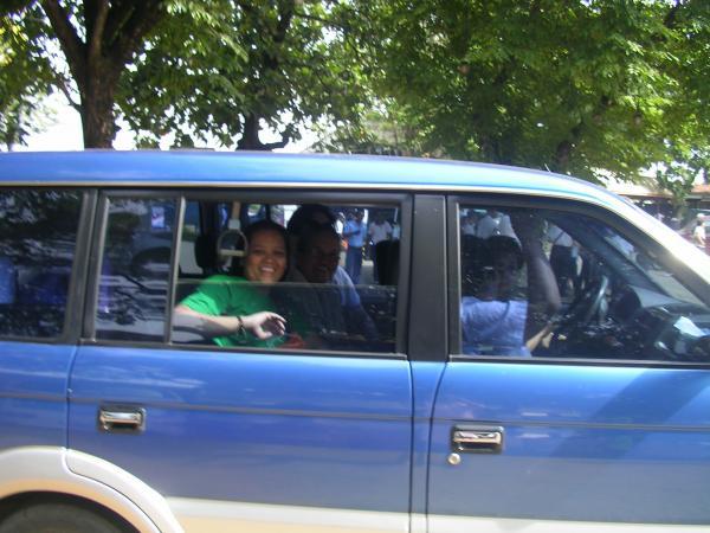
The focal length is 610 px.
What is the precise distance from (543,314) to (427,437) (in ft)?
2.13

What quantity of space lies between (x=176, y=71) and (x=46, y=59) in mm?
1832

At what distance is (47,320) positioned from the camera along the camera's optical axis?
217 centimetres

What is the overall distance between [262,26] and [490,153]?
514cm

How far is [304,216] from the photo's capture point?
2.55 metres

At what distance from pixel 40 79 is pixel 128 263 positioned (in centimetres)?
812

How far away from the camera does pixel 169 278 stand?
2180 millimetres

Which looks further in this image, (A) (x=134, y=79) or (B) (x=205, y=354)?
(A) (x=134, y=79)

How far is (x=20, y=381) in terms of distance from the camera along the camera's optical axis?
2074 millimetres

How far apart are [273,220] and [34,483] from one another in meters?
1.31

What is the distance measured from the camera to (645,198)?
3362 cm

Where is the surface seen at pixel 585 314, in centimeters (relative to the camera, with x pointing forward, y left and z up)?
(224, -85, -18)

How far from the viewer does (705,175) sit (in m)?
32.5

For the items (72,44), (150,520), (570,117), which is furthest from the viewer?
(570,117)

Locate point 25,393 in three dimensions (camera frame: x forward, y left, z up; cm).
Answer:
(207, 112, -43)

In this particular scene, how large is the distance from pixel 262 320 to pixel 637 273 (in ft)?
4.58

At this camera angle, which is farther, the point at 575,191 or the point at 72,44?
the point at 72,44

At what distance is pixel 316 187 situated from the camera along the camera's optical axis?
2131 mm

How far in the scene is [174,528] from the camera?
2.04 meters

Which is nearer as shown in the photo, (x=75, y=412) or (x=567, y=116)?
(x=75, y=412)

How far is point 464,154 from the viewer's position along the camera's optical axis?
9.05 metres

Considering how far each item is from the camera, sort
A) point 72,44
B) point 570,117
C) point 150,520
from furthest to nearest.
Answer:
point 570,117 > point 72,44 > point 150,520

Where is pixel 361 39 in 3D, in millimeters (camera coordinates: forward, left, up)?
(12023, -129, 4480)
